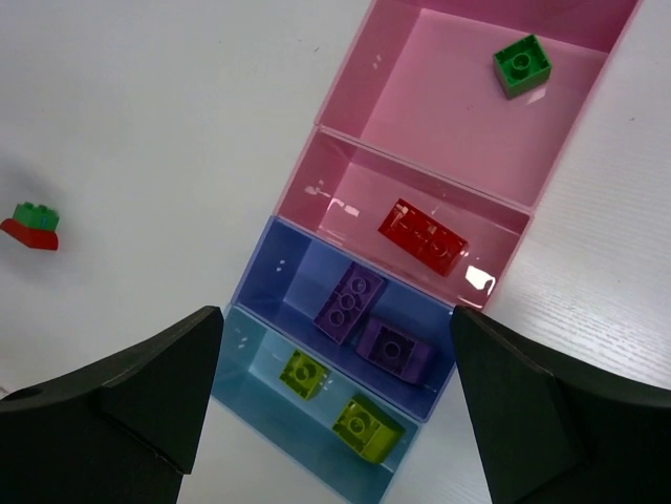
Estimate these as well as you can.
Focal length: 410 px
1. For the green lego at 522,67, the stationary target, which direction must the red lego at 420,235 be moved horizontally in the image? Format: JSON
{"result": "right"}
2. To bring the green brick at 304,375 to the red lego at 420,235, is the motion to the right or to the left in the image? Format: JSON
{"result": "right"}
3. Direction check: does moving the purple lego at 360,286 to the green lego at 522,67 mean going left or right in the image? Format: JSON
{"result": "right"}
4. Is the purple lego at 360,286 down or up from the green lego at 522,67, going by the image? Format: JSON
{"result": "down"}
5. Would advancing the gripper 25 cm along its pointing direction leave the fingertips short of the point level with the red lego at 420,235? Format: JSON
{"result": false}
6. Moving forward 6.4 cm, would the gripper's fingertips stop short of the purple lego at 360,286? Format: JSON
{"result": true}
